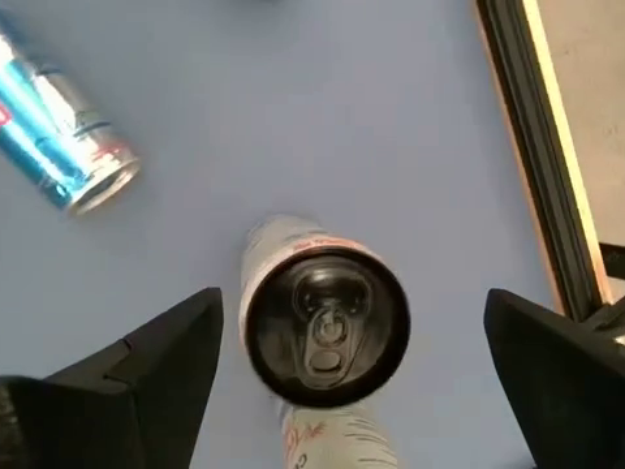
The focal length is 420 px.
What's the distance between the surface at [326, 151] and the surface at [589, 140] in metres? A rough figure will do. 1.17 m
Check whether the surface at [224, 71] lies at a greater depth than the surface at [589, 140]. (yes/no) No
So is the surface at [259, 426] further from the camera than 0.2 m, would you say? (yes/no) Yes
From where the camera sits, does the surface at [610, 190] lie nearer than the surface at [225, 394]? (yes/no) No
What is the depth value of the surface at [326, 151] in metres? A rough figure will do. 0.27 m
Find the distance between the surface at [393, 413] and the camera. Answer in metres. A rough figure will do. 0.28 m
